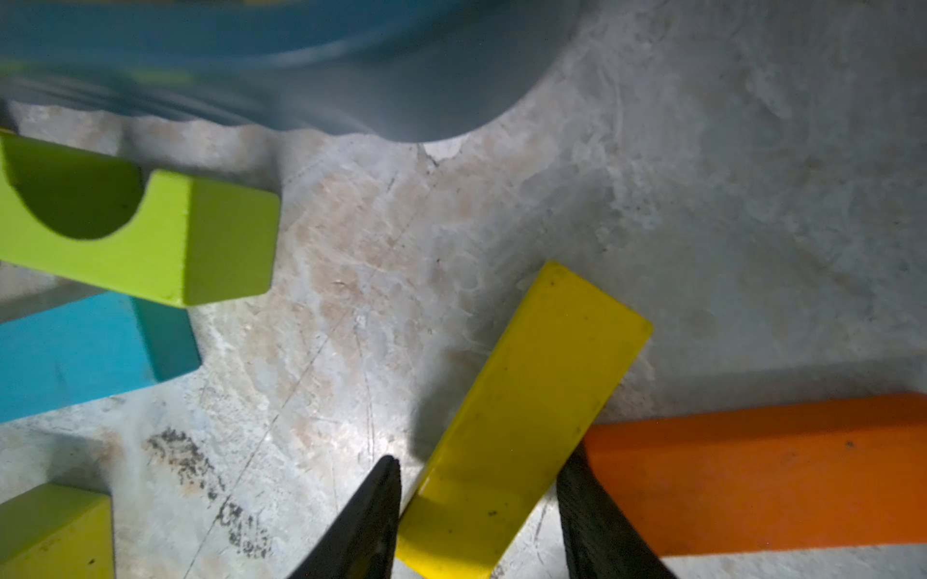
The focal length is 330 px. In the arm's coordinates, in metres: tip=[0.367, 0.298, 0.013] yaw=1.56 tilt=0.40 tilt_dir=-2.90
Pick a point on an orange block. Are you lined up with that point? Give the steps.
Orange block: at (751, 476)
Where the gripper would land: (469, 472)
Error right in the image: about 0.071 m
Error up in the image: about 0.009 m
Image right, in the arm's axes = (cos(yaw), sin(yaw)) = (cos(1.56), sin(1.56)) = (0.011, 1.000)
Image up, in the arm's axes = (-sin(yaw), cos(yaw)) = (-1.000, 0.011)
Move = error right * image right + error up * image up = 0.071 * (0.011, 1.000) + 0.009 * (-1.000, 0.011) = (-0.008, 0.071) m
Goal = tip + move = (0.367, 0.298) + (-0.008, 0.071) = (0.359, 0.369) m
Length of the move = sqrt((-0.008)^2 + 0.071^2) = 0.071 m
Lined up (within 0.02 m)? 0.071 >= 0.02, so no
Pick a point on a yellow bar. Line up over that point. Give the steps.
Yellow bar: at (531, 400)
Where the gripper would land: (469, 472)
Error right in the image: about 0.017 m
Error up in the image: about 0.024 m
Image right, in the arm's axes = (cos(yaw), sin(yaw)) = (cos(1.56), sin(1.56)) = (0.011, 1.000)
Image up, in the arm's axes = (-sin(yaw), cos(yaw)) = (-1.000, 0.011)
Move = error right * image right + error up * image up = 0.017 * (0.011, 1.000) + 0.024 * (-1.000, 0.011) = (-0.024, 0.017) m
Goal = tip + move = (0.367, 0.298) + (-0.024, 0.017) = (0.343, 0.315) m
Length of the move = sqrt((-0.024)^2 + 0.017^2) = 0.029 m
Already lined up (within 0.02 m)? 0.029 >= 0.02, so no
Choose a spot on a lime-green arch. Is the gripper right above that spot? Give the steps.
Lime-green arch: at (141, 235)
Where the gripper would land: (469, 472)
Error right in the image: about -0.077 m
Error up in the image: about 0.063 m
Image right, in the arm's axes = (cos(yaw), sin(yaw)) = (cos(1.56), sin(1.56)) = (0.011, 1.000)
Image up, in the arm's axes = (-sin(yaw), cos(yaw)) = (-1.000, 0.011)
Move = error right * image right + error up * image up = -0.077 * (0.011, 1.000) + 0.063 * (-1.000, 0.011) = (-0.064, -0.076) m
Goal = tip + move = (0.367, 0.298) + (-0.064, -0.076) = (0.303, 0.222) m
Length of the move = sqrt((-0.064)^2 + (-0.076)^2) = 0.099 m
Lined up (within 0.02 m)? 0.099 >= 0.02, so no
